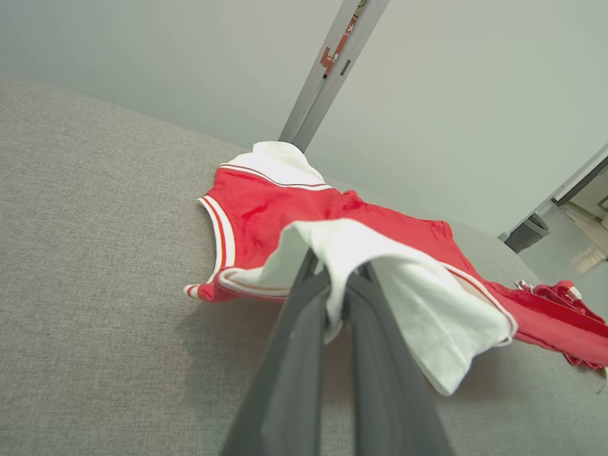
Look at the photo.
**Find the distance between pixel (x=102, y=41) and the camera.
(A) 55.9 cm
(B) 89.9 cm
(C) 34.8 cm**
A

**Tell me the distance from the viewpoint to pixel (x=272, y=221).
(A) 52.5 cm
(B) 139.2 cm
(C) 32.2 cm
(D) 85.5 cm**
C

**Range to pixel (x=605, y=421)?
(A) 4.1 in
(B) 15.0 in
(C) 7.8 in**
B

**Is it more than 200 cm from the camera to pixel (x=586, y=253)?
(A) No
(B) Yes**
B

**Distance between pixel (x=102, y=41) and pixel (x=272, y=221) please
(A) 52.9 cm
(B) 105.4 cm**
A

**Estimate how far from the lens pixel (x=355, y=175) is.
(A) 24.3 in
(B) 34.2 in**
B

